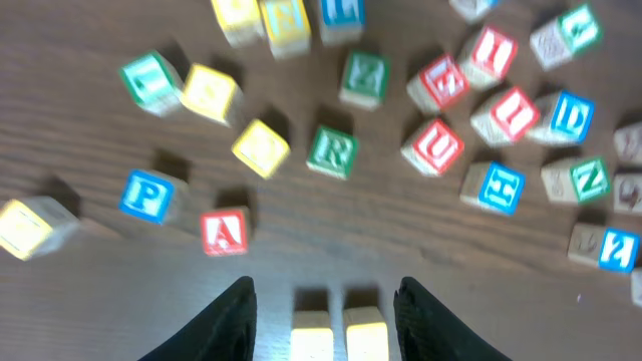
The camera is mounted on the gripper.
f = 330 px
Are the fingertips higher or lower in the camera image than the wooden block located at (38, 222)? lower
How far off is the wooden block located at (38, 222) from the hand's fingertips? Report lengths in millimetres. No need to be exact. 230 millimeters
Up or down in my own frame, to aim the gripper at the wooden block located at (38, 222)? down
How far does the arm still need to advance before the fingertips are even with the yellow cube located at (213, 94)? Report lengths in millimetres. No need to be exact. 159 millimeters
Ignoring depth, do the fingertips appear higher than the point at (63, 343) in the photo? yes
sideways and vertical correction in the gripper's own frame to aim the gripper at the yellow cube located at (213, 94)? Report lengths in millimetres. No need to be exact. left 76 millimeters and up 26 millimeters
